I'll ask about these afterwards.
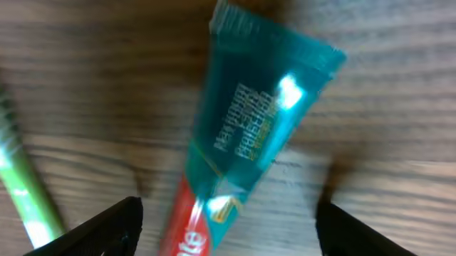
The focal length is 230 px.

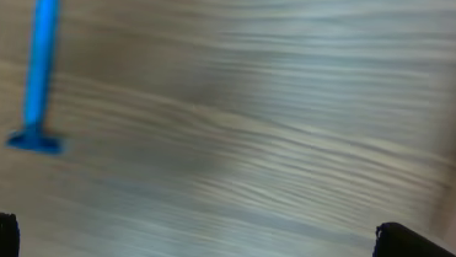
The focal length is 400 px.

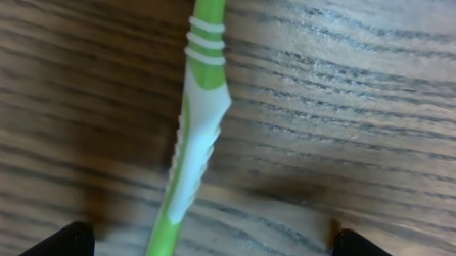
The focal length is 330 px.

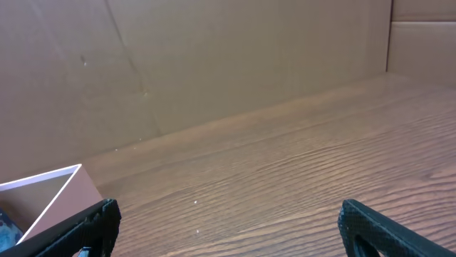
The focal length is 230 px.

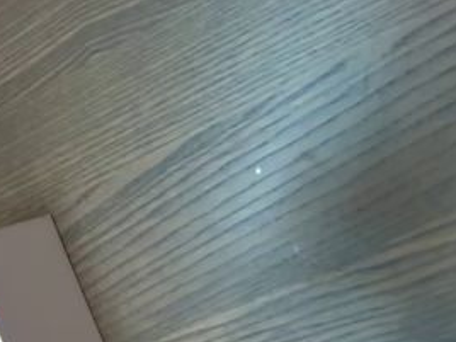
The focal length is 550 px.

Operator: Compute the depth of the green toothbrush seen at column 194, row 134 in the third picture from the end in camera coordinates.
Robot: The green toothbrush seen at column 194, row 134 in the third picture from the end sits about 0.081 m away.
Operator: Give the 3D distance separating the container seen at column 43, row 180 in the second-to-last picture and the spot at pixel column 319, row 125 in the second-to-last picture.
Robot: Estimated: 0.508 m.
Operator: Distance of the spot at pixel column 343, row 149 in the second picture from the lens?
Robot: 0.292 m, roughly.
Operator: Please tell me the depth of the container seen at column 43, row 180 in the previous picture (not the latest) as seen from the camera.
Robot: It's 0.355 m away.
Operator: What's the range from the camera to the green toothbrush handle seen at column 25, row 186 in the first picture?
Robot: Looks like 0.096 m.
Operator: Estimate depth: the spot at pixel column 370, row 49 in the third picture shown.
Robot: I'd estimate 0.084 m.
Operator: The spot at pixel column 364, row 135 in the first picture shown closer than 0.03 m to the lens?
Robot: no
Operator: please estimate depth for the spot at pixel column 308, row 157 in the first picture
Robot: The spot at pixel column 308, row 157 in the first picture sits about 0.084 m away.
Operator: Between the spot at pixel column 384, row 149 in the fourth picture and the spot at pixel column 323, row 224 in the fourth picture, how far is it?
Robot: My estimate is 0.188 m.
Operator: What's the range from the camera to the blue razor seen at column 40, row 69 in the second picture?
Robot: Close to 0.272 m.
